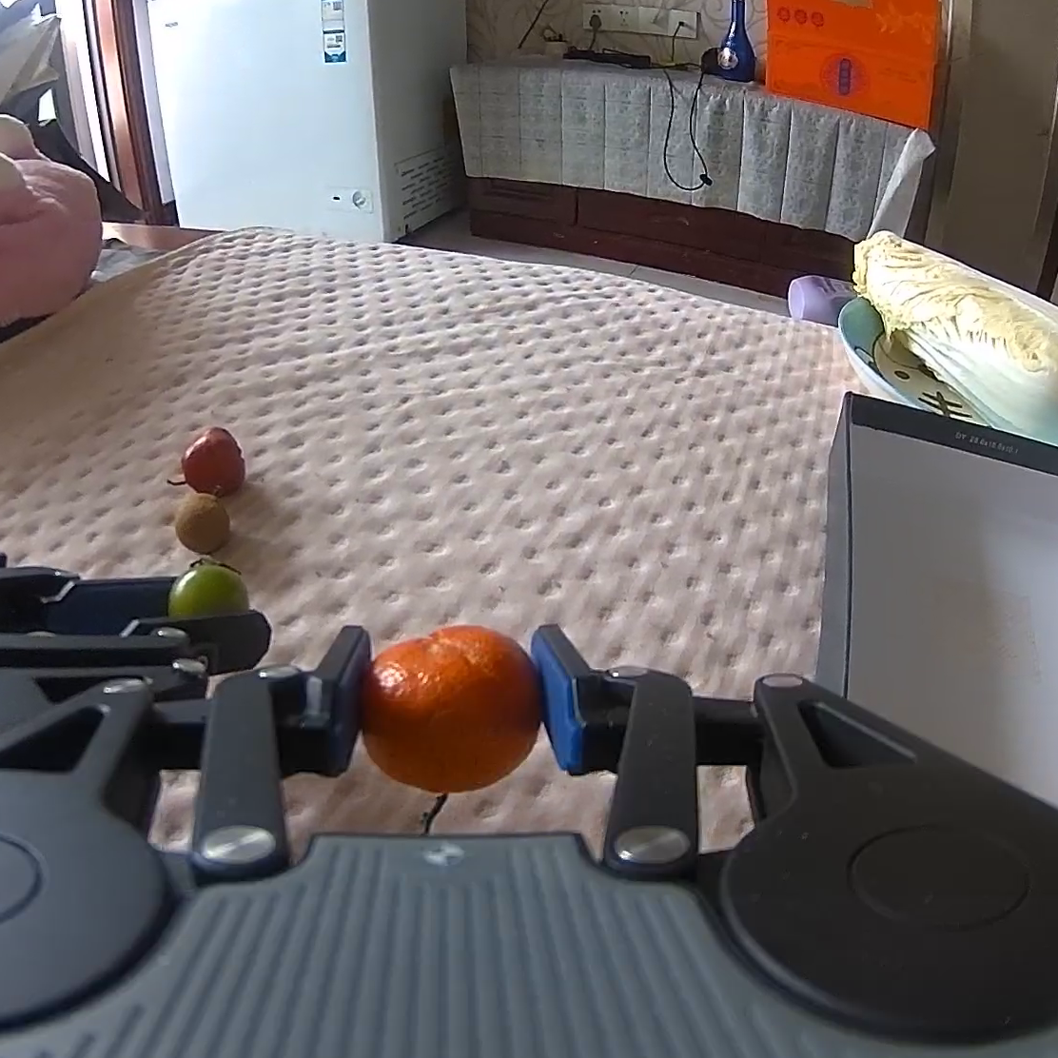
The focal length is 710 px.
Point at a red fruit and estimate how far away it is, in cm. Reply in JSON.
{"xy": [210, 465], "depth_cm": 31.5}
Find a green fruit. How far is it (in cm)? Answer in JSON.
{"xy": [210, 586], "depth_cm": 21.6}
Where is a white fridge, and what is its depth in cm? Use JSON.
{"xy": [305, 66], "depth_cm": 164.3}
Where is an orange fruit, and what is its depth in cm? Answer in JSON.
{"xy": [454, 697], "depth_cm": 11.5}
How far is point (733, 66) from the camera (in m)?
1.547
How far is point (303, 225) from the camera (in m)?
1.964
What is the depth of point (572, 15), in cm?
182.5
